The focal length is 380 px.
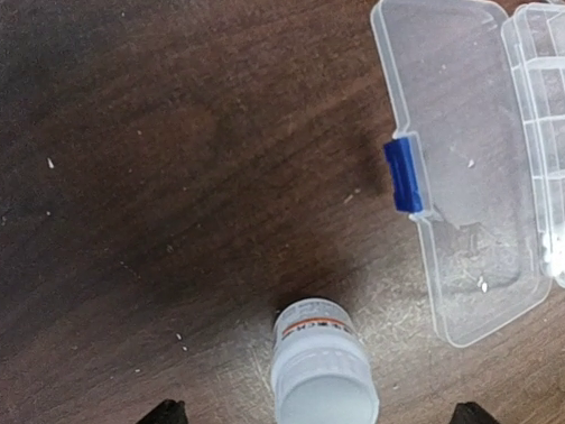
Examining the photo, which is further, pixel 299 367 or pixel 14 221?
pixel 14 221

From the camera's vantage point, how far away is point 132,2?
0.14 m

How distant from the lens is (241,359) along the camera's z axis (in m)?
0.15

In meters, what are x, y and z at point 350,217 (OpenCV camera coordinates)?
(0.026, 0.002, 0.145)

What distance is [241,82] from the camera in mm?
141

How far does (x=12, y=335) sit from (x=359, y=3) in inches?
8.81

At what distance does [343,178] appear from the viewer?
0.472ft

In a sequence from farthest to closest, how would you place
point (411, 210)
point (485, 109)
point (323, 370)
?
point (485, 109) > point (411, 210) > point (323, 370)

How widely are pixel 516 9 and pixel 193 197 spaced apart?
16.9 centimetres

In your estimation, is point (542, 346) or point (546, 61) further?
point (542, 346)

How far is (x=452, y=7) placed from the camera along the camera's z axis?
0.439 ft

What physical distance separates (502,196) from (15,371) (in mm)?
255

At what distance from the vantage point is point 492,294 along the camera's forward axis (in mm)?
147

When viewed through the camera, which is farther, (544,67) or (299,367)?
(544,67)

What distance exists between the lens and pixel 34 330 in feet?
0.50

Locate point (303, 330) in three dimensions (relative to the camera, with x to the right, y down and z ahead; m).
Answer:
(0.006, 0.038, 0.118)

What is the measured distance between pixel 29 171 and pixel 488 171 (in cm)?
20.1

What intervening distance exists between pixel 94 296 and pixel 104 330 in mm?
16

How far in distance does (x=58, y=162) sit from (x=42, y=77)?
41 mm

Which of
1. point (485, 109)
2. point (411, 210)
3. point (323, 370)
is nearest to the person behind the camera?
point (323, 370)

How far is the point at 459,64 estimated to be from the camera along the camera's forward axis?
13.7 cm

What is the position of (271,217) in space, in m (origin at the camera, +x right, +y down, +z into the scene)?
(-0.004, 0.002, 0.146)

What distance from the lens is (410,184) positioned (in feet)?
0.38
